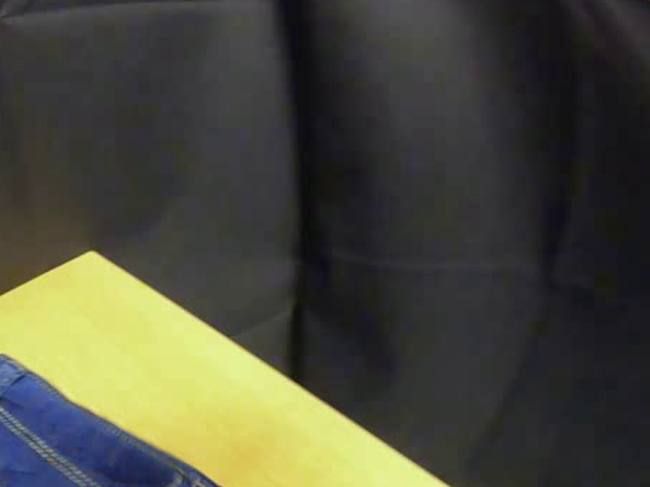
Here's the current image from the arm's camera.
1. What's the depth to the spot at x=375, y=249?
Roughly 49.5 centimeters
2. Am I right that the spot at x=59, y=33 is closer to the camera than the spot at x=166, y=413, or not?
No
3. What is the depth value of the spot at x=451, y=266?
Roughly 47.2 centimeters
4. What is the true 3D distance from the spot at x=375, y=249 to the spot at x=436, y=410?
Roughly 23.1 centimeters
